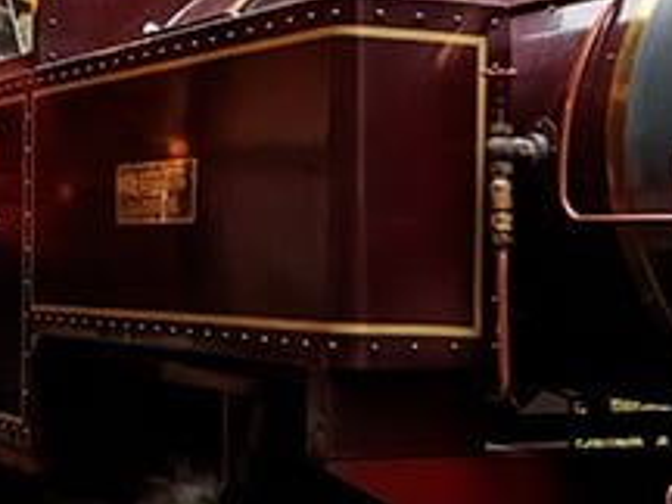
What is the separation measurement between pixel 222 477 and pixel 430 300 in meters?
1.04

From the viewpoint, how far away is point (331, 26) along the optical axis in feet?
10.5

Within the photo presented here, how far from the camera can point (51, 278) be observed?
457cm

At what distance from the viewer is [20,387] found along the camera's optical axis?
480 cm

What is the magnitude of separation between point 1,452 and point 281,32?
6.61ft

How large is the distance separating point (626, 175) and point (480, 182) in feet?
1.20

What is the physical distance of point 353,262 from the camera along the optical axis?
3.21 meters

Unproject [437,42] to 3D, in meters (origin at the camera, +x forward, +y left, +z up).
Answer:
(3.26, -0.19, 0.40)

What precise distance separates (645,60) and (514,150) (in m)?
0.31

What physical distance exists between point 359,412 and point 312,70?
2.22 feet

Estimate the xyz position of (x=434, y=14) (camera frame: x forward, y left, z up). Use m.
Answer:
(3.26, -0.19, 0.45)

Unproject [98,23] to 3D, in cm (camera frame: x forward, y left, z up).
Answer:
(467, 66, 64)

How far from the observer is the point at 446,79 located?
3279 mm

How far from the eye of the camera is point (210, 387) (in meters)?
3.94

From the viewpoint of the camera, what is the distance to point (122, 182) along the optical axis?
4.16 meters

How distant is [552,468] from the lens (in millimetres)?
3559

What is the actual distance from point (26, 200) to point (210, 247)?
1153mm

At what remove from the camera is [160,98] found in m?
3.96
